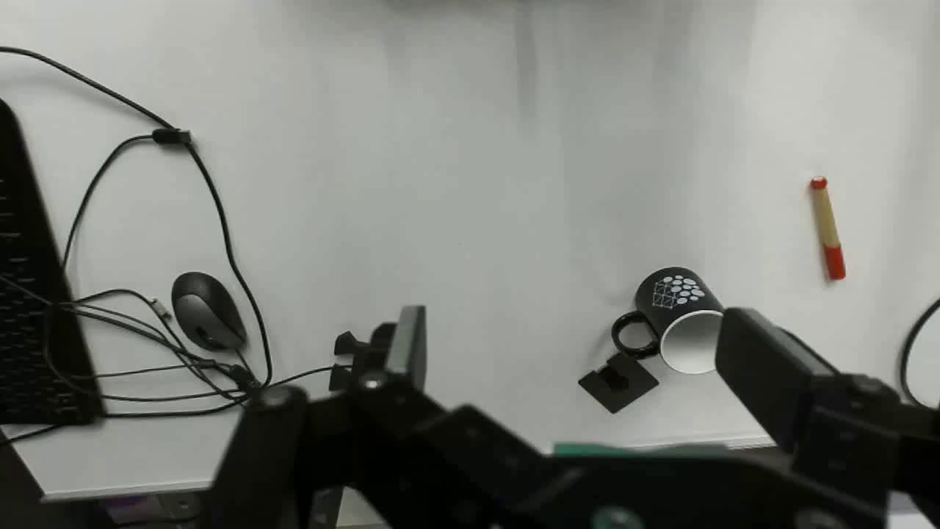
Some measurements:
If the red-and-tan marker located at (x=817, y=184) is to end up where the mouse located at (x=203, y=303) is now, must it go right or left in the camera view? left
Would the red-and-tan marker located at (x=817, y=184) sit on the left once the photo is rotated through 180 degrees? yes
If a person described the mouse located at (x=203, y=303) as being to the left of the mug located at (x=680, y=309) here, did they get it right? yes
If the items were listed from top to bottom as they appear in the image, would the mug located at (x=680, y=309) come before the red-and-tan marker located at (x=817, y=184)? no
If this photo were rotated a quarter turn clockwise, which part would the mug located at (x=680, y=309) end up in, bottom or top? bottom
